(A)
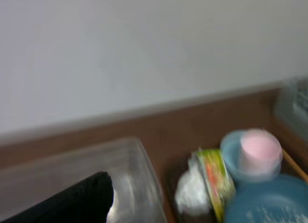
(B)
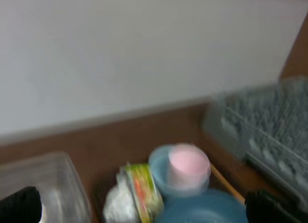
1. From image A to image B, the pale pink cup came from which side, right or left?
right
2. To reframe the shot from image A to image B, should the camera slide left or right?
right
